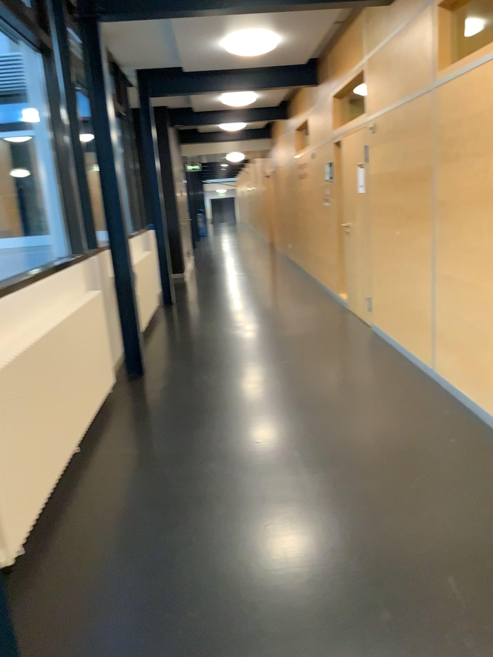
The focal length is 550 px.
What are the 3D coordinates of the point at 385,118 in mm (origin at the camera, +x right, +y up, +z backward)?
(1172, 1704, -4574)

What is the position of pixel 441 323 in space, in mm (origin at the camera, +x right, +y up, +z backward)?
(1351, -14, -3756)

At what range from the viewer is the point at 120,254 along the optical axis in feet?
15.3

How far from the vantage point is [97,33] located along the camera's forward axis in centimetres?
431

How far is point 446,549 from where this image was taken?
2184mm

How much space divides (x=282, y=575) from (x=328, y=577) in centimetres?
18

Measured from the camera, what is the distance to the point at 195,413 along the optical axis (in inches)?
149

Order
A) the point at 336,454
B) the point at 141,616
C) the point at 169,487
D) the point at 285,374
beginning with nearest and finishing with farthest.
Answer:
1. the point at 141,616
2. the point at 169,487
3. the point at 336,454
4. the point at 285,374

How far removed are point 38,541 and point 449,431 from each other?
7.52ft

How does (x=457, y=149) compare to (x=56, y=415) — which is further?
(x=457, y=149)

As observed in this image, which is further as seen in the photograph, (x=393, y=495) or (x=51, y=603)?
(x=393, y=495)

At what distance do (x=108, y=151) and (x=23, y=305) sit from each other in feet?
6.64

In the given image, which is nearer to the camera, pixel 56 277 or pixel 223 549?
pixel 223 549

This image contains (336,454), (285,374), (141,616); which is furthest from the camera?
(285,374)

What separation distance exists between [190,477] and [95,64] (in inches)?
130

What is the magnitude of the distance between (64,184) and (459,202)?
2.87 metres

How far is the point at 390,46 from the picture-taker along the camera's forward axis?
435cm

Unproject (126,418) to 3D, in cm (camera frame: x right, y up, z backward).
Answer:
(-83, -68, -381)

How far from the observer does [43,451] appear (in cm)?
265

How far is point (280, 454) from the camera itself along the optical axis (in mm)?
3100

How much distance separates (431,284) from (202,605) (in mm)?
2723

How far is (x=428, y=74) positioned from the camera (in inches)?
146

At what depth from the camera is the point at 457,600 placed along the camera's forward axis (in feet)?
6.29
